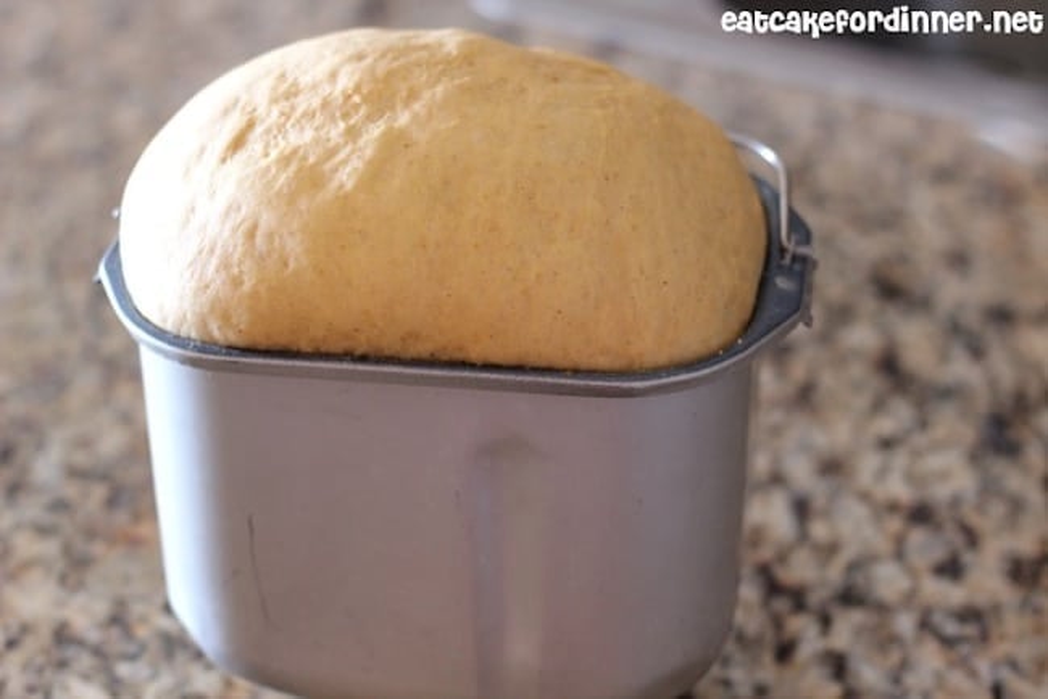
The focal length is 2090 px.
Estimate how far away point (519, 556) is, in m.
0.596
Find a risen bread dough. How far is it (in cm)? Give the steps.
Position in the image: (444, 208)
Endpoints: (124, 194), (763, 227)
Span in the image = √((763 − 124)² + (227 − 194)²) = 640 px
True span ≈ 17.8 cm
Depth = focal length × true span / span in the image = 2090 × 17.8 / 640 = 58.1 cm
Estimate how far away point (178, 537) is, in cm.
62.7
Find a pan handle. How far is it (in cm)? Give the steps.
Position in the image: (782, 195)
Endpoints: (755, 139), (800, 256)
Span in the image = √((800 − 755)² + (256 − 139)²) = 125 px
True span ≈ 3.8 cm
Depth = focal length × true span / span in the image = 2090 × 3.8 / 125 = 63.5 cm
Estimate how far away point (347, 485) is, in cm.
58.9
